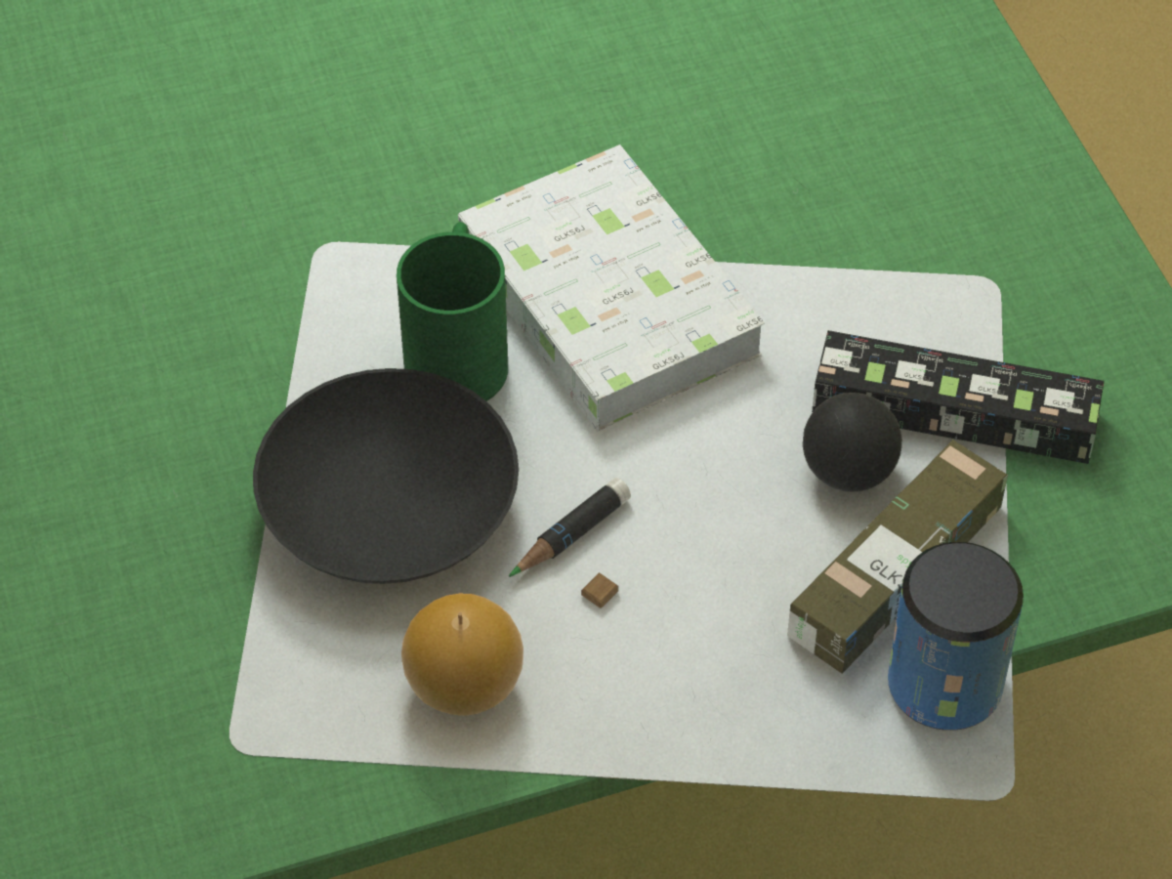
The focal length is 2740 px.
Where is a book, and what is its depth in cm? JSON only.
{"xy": [614, 287], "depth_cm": 191.7}
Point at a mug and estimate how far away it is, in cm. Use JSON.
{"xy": [458, 334], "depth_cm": 183.3}
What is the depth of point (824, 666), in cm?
176.7
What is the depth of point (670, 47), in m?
2.115
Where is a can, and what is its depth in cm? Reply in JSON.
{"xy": [954, 635], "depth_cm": 165.3}
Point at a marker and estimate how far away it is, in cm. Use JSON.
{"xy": [575, 523], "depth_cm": 181.6}
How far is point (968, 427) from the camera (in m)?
1.866
